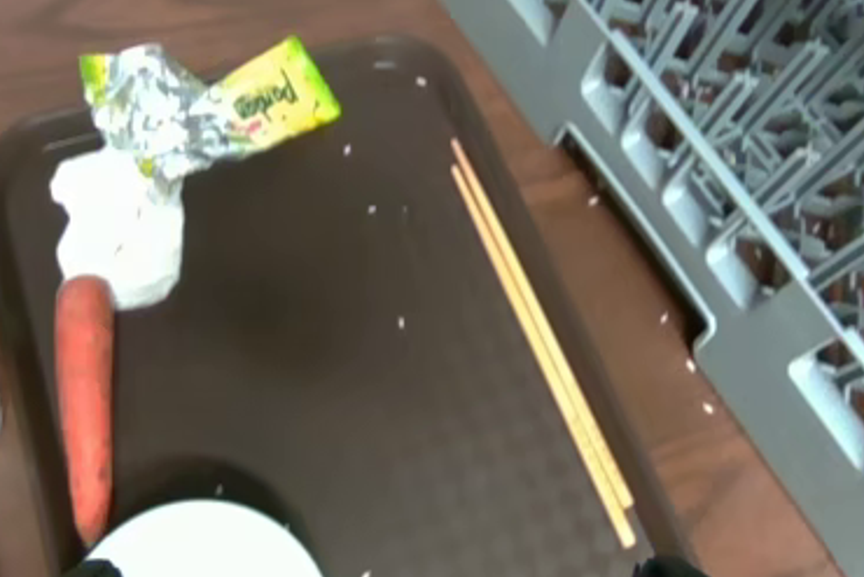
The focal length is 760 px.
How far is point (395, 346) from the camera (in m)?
0.424
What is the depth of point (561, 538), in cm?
39.3
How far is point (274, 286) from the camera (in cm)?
43.1
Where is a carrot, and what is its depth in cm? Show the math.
Position in the image: (82, 304)
Edges: (85, 276), (85, 543)
Size in the image = 543 - 276 = 267 px
Actual size ~ 13.5 cm
Depth = focal length * actual size / size in the image = 760 * 13.5 / 267 = 38.4 cm
